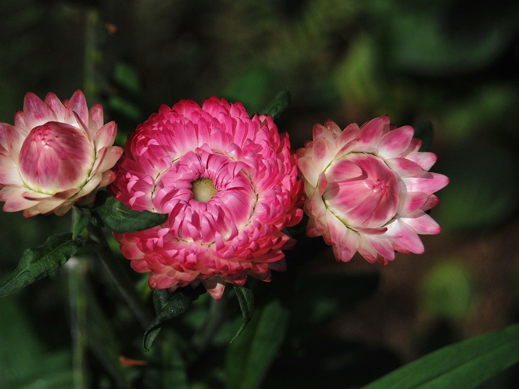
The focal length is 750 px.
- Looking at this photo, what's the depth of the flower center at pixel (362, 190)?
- 0.211 m.
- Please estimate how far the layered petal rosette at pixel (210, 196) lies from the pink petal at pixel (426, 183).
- 0.063 m.
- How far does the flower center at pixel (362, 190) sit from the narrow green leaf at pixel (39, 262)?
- 0.090 m.
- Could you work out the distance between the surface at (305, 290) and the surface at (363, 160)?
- 0.119 m.
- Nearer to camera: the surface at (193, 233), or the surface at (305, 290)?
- The surface at (193, 233).
